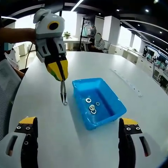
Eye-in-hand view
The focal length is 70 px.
[request] Depth estimate for pixel (94, 104), please. In cm, please.
[reply] approximately 24.6 centimetres
[request] Depth-wise, which is further back, the single washer at (65, 103) or pixel (70, 121)?
[reply] the single washer at (65, 103)
[request] Work out how far pixel (139, 61) is from the camera's viewpoint. In cm, please.
[reply] approximately 187.9 centimetres
[request] Need the farther of pixel (29, 70) and pixel (95, 43) from the camera.
[reply] pixel (95, 43)
[request] depth from camera for pixel (112, 35)
In cm, please.
[reply] approximately 333.6 centimetres
[request] Work out how far the single washer at (65, 103) is from pixel (86, 128). In cm, please.
[reply] approximately 11.0 centimetres
